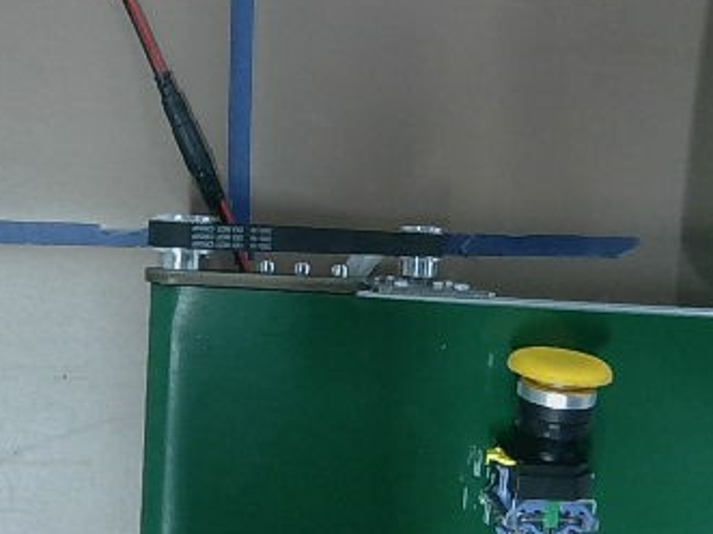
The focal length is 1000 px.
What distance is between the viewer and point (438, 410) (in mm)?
394

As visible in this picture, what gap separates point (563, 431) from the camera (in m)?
0.391

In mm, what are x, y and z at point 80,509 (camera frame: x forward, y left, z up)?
(447, 127, -112)

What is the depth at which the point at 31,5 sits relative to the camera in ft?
1.414

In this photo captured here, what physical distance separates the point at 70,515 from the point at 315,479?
0.134m

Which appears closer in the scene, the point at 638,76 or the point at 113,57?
the point at 113,57

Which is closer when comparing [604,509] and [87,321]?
[604,509]

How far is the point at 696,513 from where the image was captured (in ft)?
1.358

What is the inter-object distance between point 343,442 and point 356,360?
3.3 cm

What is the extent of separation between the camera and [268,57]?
448 mm

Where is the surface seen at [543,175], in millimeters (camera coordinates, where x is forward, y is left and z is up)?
(471, -86, 42)

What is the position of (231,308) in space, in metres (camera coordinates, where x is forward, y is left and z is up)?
(0.379, 0.048, -0.016)

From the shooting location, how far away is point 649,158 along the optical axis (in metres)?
0.478

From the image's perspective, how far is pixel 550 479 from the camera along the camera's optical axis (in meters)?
0.390

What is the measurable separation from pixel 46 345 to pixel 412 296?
6.71 inches

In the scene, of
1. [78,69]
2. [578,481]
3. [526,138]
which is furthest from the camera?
[526,138]

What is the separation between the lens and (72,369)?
44.3 cm

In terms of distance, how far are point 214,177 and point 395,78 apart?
93mm

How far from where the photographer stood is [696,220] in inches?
19.04

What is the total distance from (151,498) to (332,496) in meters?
0.071

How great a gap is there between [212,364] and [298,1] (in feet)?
0.563

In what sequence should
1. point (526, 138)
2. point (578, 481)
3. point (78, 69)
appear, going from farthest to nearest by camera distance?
point (526, 138) > point (78, 69) > point (578, 481)

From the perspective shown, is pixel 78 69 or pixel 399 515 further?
pixel 78 69
